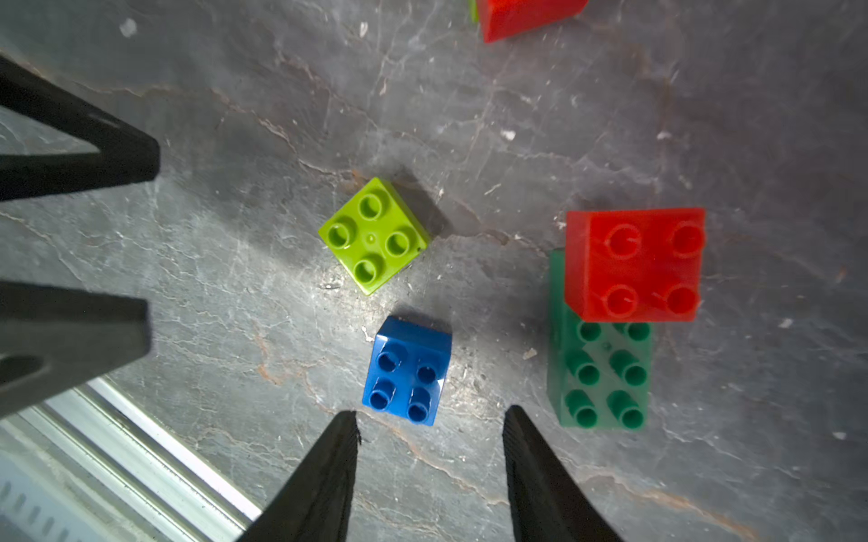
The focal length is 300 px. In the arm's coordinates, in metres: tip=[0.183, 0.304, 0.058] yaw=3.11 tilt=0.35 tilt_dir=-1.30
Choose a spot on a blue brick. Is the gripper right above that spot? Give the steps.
Blue brick: pixel (408, 367)
Going straight down, the gripper lands at: (437, 388)
Error right in the image ≈ -0.012 m
Error up in the image ≈ 0.008 m
Image right, in the arm's axes = (cos(yaw), sin(yaw)) = (cos(3.11), sin(3.11)) = (-1.000, 0.032)
Image up, in the arm's axes = (-sin(yaw), cos(yaw)) = (-0.032, -1.000)
Move = error right × image right + error up × image up = -0.012 × (-1.000, 0.032) + 0.008 × (-0.032, -1.000) = (0.012, -0.008) m
Target = tip + move = (0.183, 0.304) + (0.012, -0.008) = (0.195, 0.296) m
Length of the move = √(0.012² + (-0.008)²) = 0.014 m
Lined up (within 0.02 m)? 0.014 < 0.02, so yes
